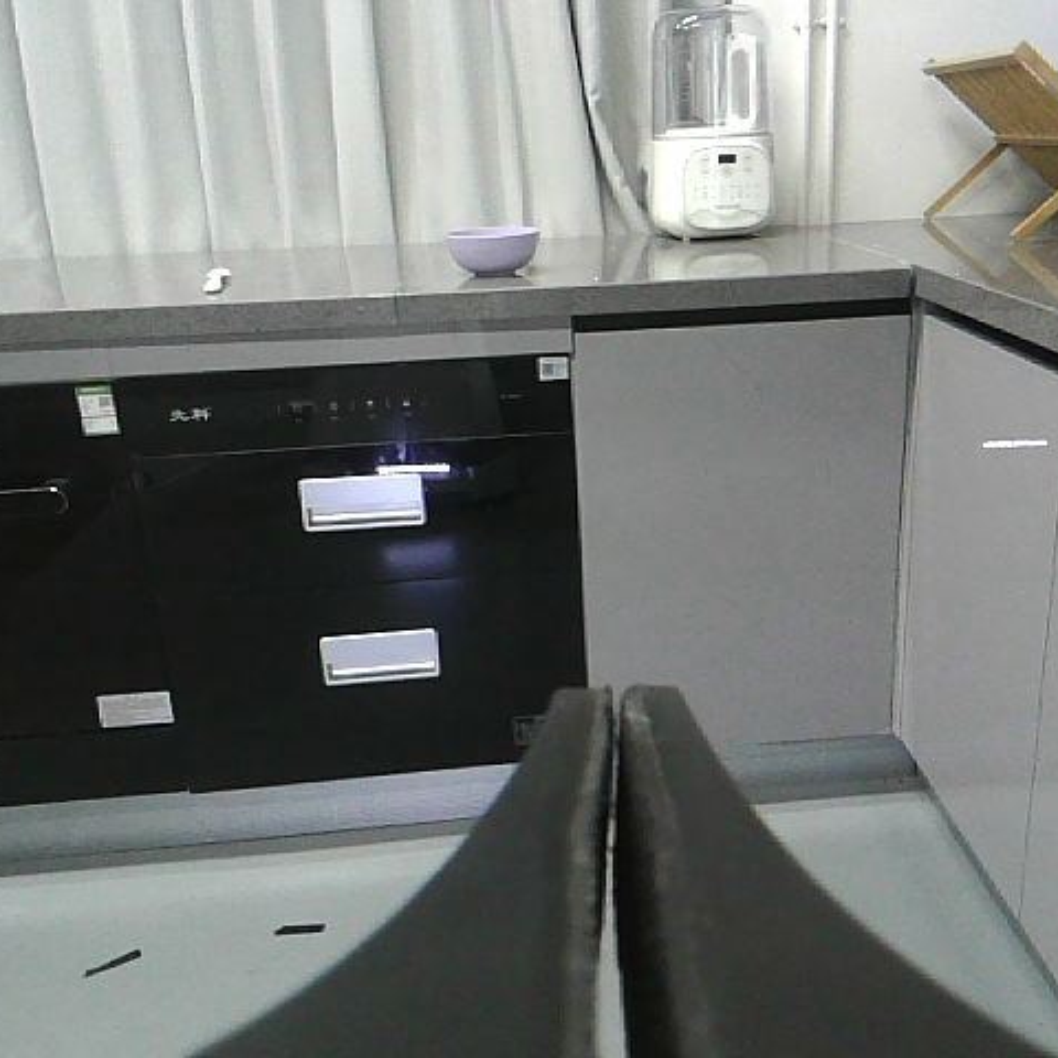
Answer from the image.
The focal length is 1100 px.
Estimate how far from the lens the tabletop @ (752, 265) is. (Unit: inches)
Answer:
The depth is 60.6 in.
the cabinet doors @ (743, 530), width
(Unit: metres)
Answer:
Close to 0.458 m.
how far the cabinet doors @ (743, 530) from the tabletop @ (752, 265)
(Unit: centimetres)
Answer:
I get 37.2 cm.
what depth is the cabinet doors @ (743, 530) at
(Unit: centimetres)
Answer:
That's 156.5 cm.
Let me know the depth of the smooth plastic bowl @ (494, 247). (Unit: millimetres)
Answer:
The smooth plastic bowl @ (494, 247) sits about 1485 mm away.
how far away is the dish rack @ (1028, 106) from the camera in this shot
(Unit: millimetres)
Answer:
1696 mm or so.
